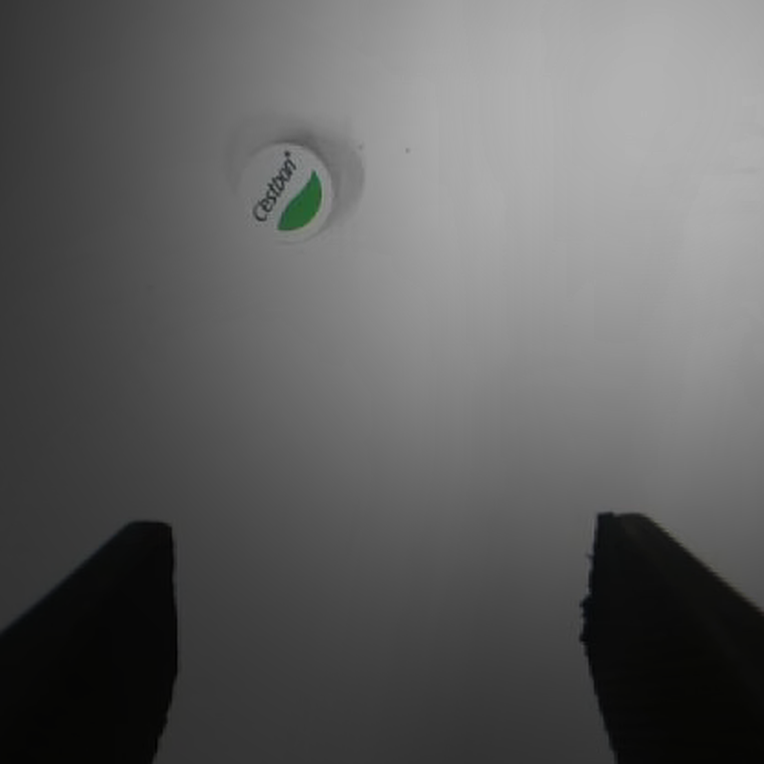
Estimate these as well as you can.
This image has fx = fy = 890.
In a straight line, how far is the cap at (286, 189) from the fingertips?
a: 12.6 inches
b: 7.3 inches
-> b
